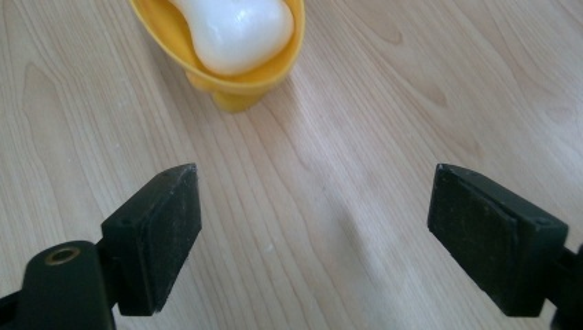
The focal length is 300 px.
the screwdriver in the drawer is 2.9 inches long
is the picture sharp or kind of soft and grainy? a bit soft and grainy
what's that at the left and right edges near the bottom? black gripper fingers
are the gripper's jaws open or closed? the jaws are wide open with nothing between them.
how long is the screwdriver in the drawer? 2.9 inches
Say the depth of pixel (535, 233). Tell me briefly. Its depth is about 2.4 inches.
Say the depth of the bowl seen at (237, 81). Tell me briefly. Estimated at 5.7 inches.
